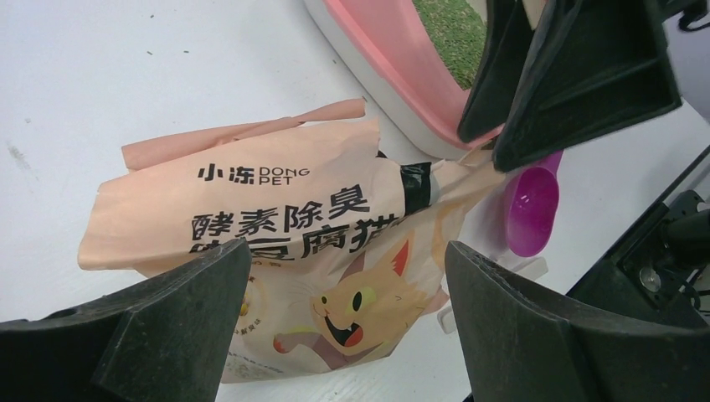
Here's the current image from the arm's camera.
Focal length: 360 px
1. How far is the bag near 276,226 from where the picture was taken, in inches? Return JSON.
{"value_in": 7.5}
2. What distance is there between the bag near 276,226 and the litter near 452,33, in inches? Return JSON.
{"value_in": 17.3}
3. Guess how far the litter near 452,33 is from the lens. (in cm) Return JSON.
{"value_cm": 50.7}
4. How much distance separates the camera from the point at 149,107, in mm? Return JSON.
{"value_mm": 380}
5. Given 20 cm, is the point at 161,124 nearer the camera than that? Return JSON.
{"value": false}
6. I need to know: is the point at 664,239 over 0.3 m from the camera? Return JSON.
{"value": true}
